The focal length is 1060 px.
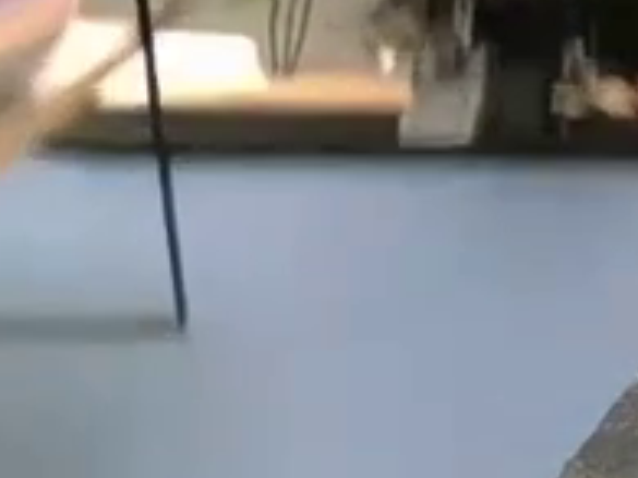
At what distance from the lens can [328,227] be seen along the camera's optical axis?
0.629 meters

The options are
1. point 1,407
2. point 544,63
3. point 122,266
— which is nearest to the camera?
point 1,407

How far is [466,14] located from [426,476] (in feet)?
1.220

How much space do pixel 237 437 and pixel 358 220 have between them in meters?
0.212

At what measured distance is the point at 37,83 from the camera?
43.0 centimetres

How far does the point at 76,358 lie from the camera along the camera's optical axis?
1.711 ft

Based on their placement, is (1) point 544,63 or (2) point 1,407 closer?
(2) point 1,407

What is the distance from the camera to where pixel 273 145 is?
0.731m

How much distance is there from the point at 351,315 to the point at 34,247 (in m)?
0.198

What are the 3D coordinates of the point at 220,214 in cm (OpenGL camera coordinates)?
(-5.3, 1.5, -65.5)

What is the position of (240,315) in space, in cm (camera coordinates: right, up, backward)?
(-3.5, -3.7, -54.4)

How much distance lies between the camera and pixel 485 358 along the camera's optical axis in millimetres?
484

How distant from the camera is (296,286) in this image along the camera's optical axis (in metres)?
0.568

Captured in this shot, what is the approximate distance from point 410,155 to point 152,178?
6.34 inches

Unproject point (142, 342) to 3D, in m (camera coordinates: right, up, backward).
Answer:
(-0.077, -0.047, -0.531)

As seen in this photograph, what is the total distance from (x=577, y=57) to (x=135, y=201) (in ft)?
0.957

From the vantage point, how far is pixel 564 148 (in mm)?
694

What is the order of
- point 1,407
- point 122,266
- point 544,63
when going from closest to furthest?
1. point 1,407
2. point 122,266
3. point 544,63

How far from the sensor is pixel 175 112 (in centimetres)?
77.4

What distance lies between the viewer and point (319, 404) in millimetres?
466

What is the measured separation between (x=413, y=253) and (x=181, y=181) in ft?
0.600
